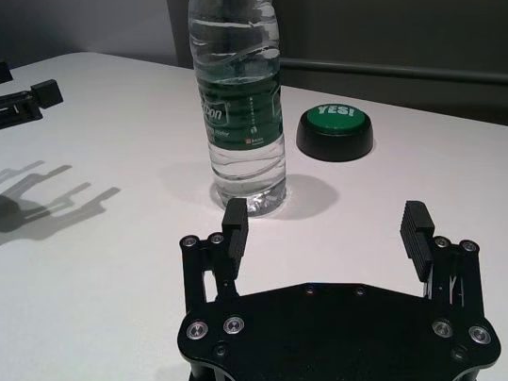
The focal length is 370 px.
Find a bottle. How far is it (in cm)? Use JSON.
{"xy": [233, 24], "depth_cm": 24.1}
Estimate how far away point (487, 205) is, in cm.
33.3
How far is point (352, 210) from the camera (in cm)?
33.0
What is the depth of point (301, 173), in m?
0.382
